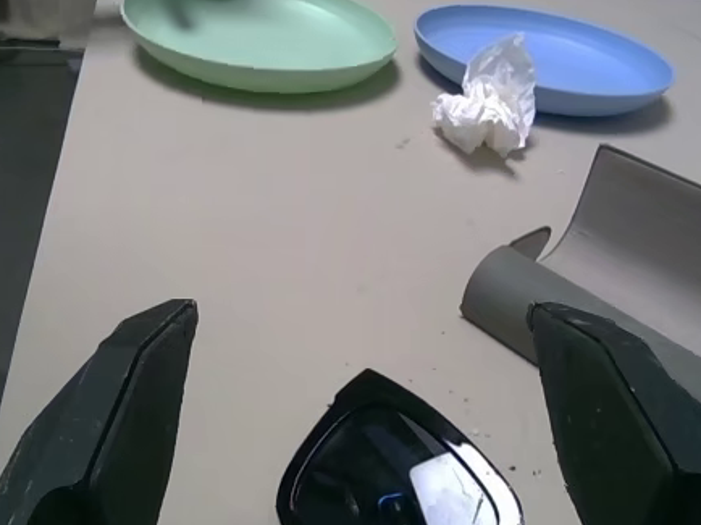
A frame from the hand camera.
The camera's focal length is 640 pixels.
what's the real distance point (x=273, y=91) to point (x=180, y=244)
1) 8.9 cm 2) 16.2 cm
2
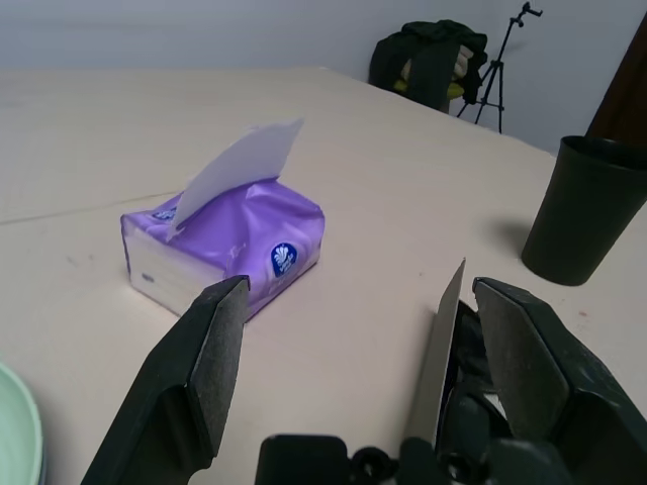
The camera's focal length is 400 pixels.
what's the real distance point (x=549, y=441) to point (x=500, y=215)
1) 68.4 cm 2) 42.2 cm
2
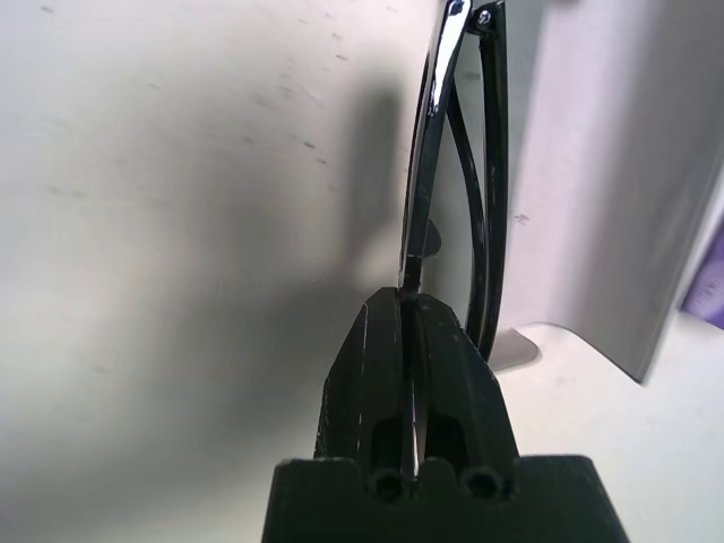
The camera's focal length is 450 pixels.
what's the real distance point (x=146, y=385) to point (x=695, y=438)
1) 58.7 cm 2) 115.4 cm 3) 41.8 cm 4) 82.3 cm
3
